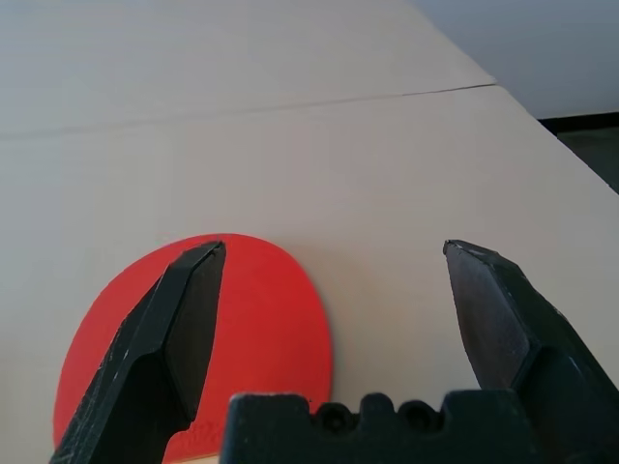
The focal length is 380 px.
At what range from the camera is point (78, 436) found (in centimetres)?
6.1

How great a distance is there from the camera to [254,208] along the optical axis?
32.0cm

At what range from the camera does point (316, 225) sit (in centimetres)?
29.8

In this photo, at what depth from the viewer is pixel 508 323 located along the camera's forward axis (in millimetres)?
85

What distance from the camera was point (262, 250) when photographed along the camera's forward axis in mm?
262

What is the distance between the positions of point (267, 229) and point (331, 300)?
0.275ft

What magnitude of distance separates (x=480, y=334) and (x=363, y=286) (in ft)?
0.50

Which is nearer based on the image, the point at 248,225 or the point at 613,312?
the point at 613,312

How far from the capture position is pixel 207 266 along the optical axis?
4.19 inches

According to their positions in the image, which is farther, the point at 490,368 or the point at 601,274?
the point at 601,274

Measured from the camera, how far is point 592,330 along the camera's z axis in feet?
0.70

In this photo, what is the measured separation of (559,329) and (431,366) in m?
0.14

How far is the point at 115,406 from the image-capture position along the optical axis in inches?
2.54

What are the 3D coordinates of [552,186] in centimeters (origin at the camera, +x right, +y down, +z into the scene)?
(20.3, -3.7, 30.7)

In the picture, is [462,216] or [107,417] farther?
[462,216]

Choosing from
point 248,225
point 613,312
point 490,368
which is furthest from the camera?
point 248,225

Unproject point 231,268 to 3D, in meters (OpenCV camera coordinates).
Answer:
(-0.048, 0.024, 0.253)

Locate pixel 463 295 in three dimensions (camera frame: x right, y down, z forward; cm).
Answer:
(4.6, 1.9, 11.0)

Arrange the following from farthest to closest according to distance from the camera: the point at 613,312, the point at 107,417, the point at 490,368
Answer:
the point at 613,312 → the point at 490,368 → the point at 107,417

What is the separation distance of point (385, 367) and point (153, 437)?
0.16 meters

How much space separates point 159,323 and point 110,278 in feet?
0.73

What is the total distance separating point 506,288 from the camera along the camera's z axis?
90 millimetres

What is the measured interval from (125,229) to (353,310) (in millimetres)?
200
